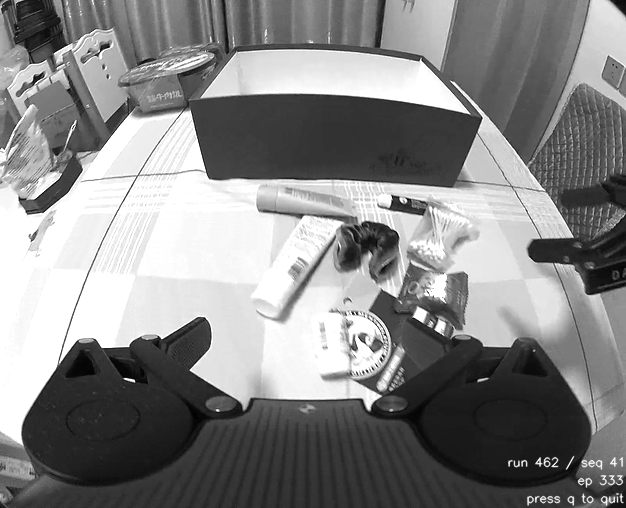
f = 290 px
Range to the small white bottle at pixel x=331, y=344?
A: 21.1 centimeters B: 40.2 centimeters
A
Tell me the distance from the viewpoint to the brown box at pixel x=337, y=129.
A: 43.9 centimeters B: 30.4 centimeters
B
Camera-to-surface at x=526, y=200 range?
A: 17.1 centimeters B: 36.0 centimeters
B
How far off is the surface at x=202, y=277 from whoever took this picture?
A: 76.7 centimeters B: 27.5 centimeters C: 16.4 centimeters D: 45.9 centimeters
B
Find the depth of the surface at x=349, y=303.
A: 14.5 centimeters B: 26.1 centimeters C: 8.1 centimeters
B
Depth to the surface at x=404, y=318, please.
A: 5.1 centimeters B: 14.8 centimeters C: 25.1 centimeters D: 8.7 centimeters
C
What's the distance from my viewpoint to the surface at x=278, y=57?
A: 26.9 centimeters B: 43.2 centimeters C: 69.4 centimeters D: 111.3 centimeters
B
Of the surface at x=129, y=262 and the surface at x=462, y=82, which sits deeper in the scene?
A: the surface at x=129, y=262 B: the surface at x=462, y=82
B
